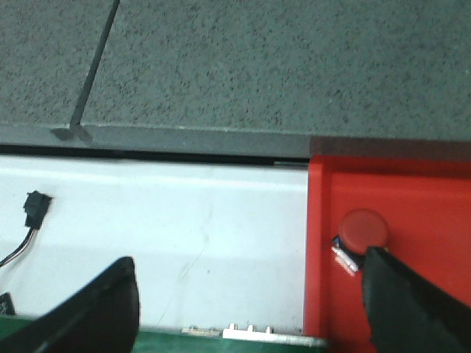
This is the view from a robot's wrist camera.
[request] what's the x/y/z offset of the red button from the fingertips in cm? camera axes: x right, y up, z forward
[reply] (8.8, -0.8, 18.2)
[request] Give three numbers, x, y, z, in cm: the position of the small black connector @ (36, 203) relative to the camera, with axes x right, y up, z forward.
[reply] (-22.6, -2.8, 41.7)
